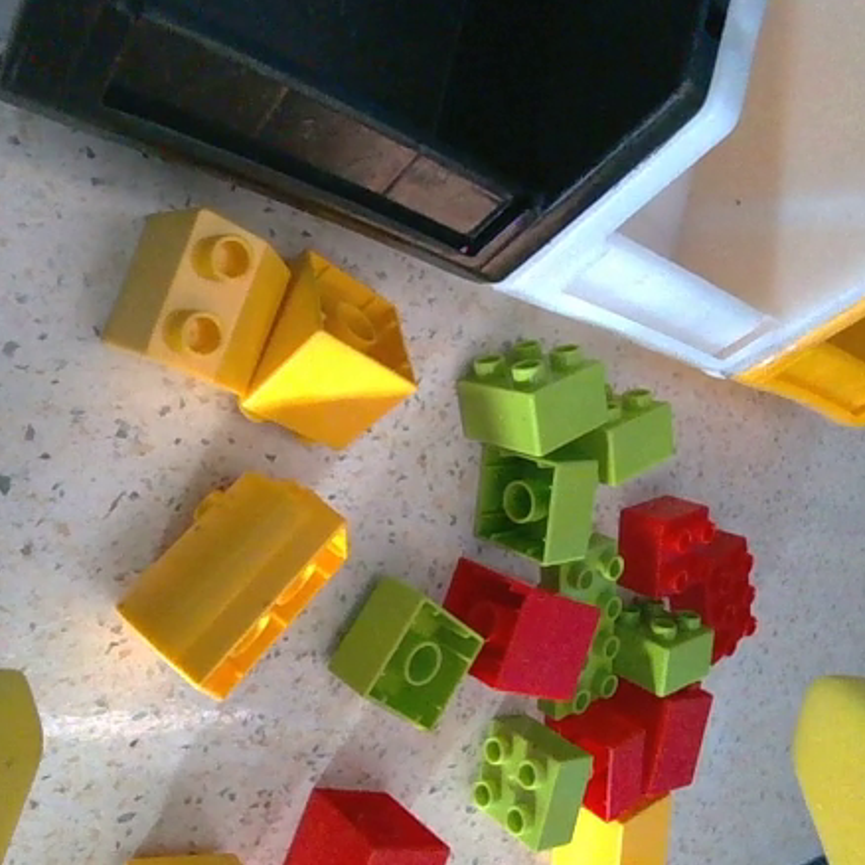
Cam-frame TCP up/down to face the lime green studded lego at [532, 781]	down
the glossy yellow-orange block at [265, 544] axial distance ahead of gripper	7.2 cm
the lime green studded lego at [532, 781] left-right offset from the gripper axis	4.0 cm right
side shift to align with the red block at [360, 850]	1.4 cm left
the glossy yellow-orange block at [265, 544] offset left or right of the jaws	3.3 cm left
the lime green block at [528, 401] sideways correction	3.1 cm right
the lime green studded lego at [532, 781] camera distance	25.3 cm
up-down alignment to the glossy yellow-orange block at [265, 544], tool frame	2.7 cm down
